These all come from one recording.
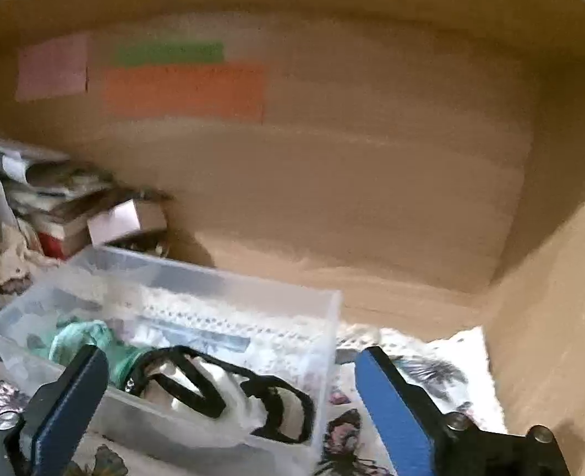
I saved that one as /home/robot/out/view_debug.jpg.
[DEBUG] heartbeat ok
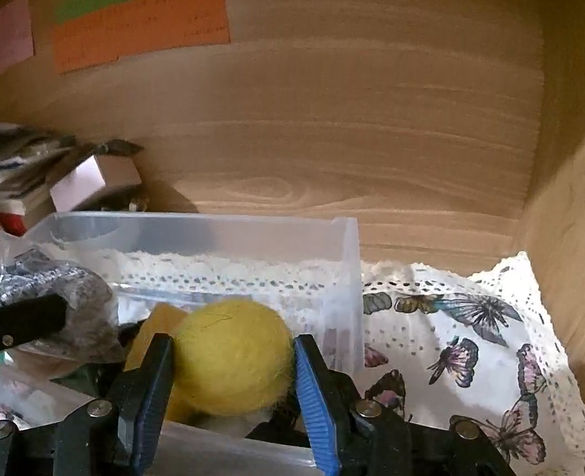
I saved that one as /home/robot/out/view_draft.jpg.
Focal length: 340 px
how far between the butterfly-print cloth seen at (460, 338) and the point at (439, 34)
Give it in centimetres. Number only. 23.6
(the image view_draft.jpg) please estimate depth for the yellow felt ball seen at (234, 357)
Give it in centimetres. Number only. 10.2
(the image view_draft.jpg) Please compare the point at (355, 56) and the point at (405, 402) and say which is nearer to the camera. point at (405, 402)
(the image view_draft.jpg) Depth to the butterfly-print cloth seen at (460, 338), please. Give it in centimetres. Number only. 20.6
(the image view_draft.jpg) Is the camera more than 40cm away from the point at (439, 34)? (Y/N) N
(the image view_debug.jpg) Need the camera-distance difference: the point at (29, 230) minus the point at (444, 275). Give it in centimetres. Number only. -8.3
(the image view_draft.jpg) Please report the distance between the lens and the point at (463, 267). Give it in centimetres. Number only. 33.8
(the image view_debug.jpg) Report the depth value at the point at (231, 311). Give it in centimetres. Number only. 31.4
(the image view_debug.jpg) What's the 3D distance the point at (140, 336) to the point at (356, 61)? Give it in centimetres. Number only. 33.3
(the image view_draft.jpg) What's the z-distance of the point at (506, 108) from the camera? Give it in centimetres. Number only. 25.3
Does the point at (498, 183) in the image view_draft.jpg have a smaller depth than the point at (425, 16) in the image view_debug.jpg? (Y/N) N
